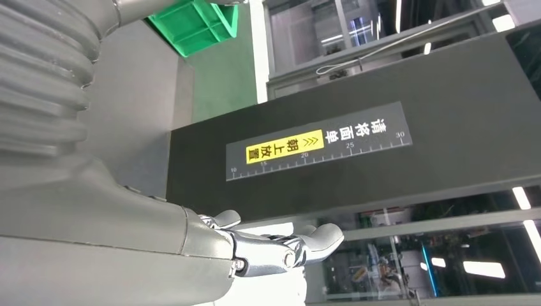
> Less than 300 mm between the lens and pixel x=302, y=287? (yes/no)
No
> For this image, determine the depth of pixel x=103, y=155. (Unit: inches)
11.5 in
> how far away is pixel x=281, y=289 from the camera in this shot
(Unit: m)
0.505 m
